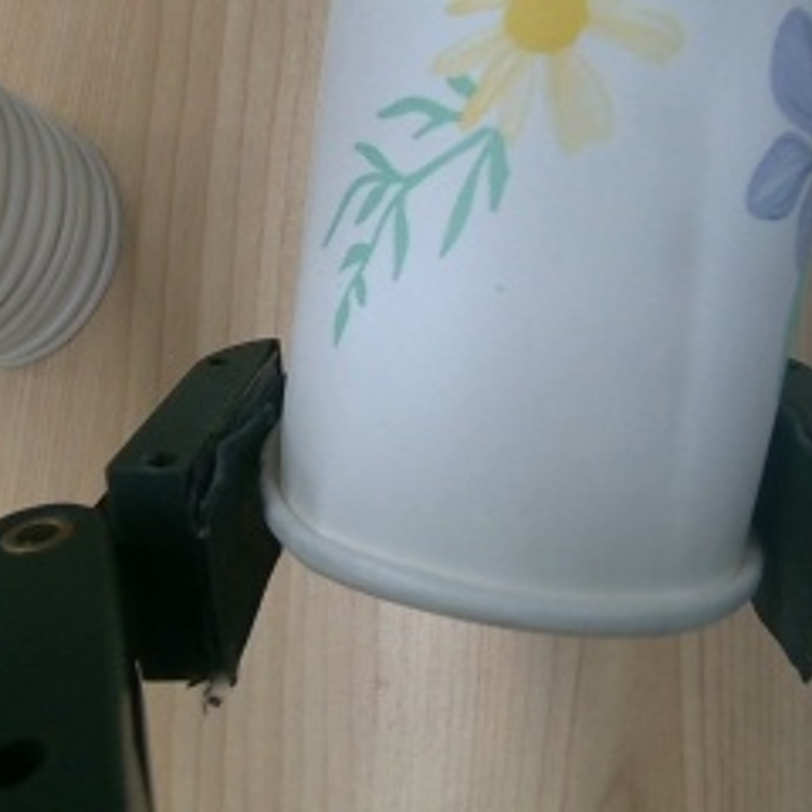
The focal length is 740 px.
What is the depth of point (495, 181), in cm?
6.3
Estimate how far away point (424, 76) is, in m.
0.063
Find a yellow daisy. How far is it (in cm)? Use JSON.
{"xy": [522, 55], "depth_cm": 6.1}
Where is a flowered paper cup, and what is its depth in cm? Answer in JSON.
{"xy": [576, 143], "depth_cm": 6.1}
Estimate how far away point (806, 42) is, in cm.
6.4
